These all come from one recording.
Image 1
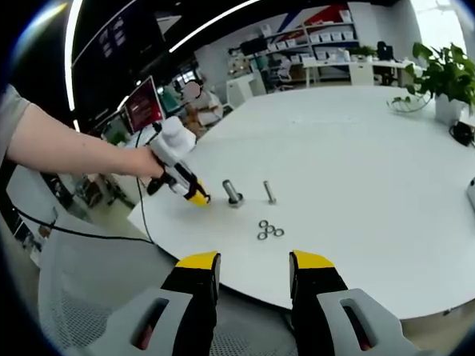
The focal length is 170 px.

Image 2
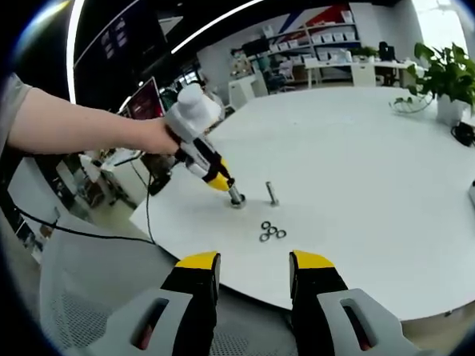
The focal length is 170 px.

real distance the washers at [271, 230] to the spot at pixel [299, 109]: 64.8 cm
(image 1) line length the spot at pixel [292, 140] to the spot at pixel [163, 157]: 39.7 cm
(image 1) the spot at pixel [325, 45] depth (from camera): 309.2 cm
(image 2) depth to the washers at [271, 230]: 30.4 cm
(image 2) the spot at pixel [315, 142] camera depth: 46.7 cm
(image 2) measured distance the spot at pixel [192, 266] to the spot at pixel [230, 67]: 560.6 cm
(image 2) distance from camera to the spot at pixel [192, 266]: 8.8 cm
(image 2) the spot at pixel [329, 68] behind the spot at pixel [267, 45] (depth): 52.5 cm
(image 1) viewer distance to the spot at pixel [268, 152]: 51.2 cm
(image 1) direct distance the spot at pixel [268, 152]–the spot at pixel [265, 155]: 1.7 cm
